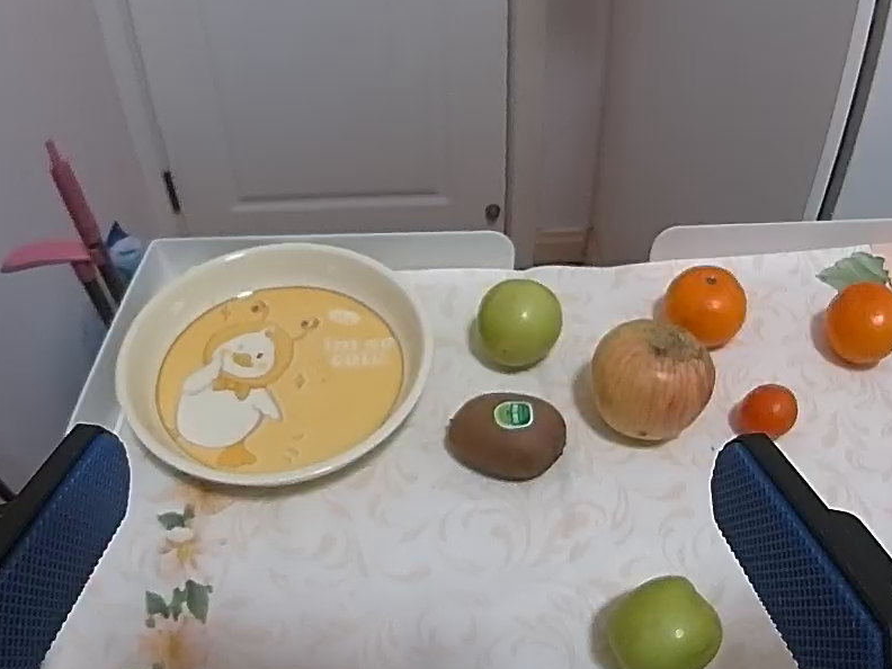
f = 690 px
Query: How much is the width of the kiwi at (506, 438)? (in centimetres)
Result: 6.5 centimetres.
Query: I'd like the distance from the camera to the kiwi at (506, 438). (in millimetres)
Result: 355 millimetres.
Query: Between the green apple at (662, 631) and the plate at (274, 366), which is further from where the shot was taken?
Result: The plate.
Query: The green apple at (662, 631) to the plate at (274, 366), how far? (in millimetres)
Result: 286 millimetres.
